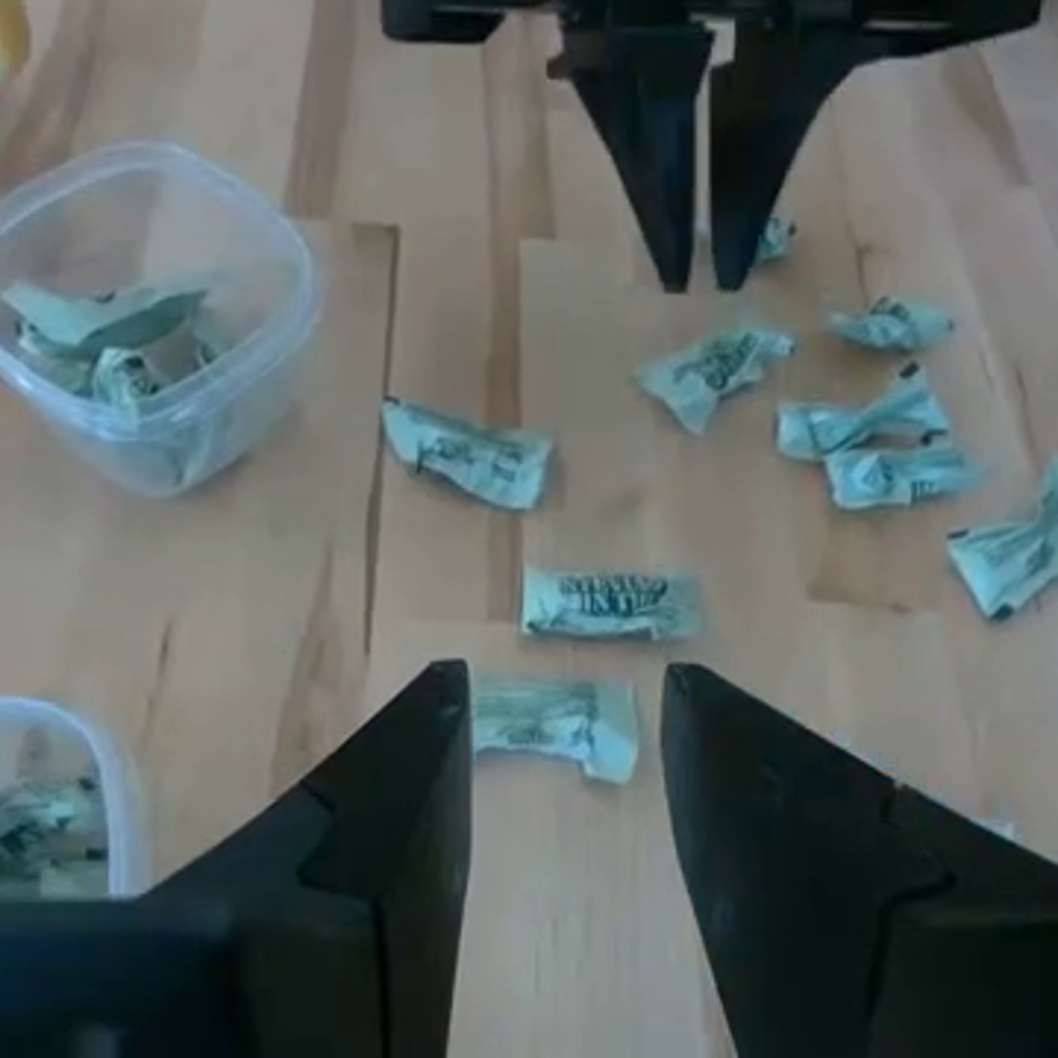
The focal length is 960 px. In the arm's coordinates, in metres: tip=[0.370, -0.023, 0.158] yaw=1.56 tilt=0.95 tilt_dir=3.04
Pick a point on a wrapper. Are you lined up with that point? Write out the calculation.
Wrapper: pixel (559, 724)
Where the gripper would land, going straight down: (454, 952)
Offset right in the picture ≈ 0.026 m
Offset up in the picture ≈ 0.055 m
Picture right, in the arm's axes = (cos(yaw), sin(yaw)) = (cos(1.56), sin(1.56)) = (0.011, 1.000)
Picture up, in the arm's axes = (-sin(yaw), cos(yaw)) = (-1.000, 0.011)
Move = offset right × picture right + offset up × picture up = 0.026 × (0.011, 1.000) + 0.055 × (-1.000, 0.011) = (-0.055, 0.027) m
New position = tip + move = (0.370, -0.023) + (-0.055, 0.027) = (0.315, 0.004) m
Length of the move = √((-0.055)² + 0.027²) = 0.061 m
Lined up (within 0.02 m)? 0.061 ≥ 0.02, so no
